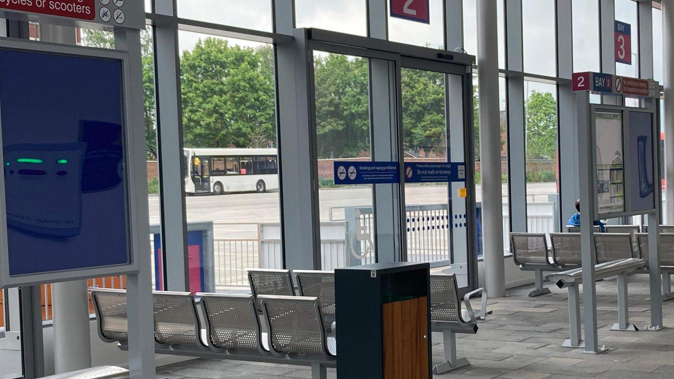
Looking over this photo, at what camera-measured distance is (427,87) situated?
11.1 metres

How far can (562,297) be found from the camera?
11223 mm

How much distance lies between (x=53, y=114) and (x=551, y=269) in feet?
27.5

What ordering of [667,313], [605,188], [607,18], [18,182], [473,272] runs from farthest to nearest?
[607,18], [473,272], [667,313], [605,188], [18,182]

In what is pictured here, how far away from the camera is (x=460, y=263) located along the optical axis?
1186cm

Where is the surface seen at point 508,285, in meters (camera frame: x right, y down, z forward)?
(2.09, 1.17, 12.47)

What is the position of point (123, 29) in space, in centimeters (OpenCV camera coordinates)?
(-78, -59, 380)

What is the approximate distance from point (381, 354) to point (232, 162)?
378 cm

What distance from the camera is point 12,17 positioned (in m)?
3.39

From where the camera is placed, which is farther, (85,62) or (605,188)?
(605,188)

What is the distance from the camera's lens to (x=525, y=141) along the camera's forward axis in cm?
1360

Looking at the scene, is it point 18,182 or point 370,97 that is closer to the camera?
point 18,182

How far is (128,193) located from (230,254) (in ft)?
17.3

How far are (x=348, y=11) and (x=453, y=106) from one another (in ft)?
6.19

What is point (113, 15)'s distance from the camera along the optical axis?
12.1 ft

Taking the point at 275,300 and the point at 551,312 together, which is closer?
the point at 275,300

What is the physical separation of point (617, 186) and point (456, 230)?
3753 millimetres

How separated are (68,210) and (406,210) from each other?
7348 millimetres

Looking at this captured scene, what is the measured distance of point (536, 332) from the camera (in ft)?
29.1

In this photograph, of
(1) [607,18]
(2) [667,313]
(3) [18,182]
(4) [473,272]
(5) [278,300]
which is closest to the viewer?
(3) [18,182]

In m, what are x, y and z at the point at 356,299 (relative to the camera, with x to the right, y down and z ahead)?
(0.11, 0.60, 5.65)

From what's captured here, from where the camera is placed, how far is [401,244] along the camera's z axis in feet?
34.7

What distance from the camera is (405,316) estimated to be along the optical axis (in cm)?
577
